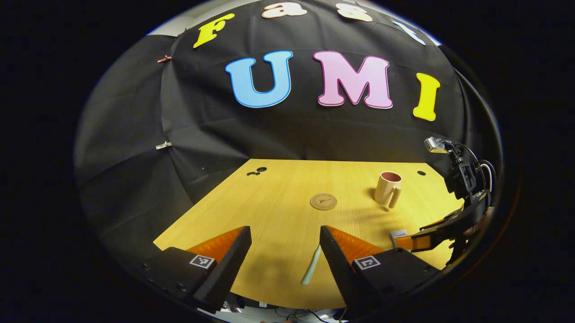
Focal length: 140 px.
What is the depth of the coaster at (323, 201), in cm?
45.5
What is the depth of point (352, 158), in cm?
70.3
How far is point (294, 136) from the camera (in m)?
0.698
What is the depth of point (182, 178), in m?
0.708
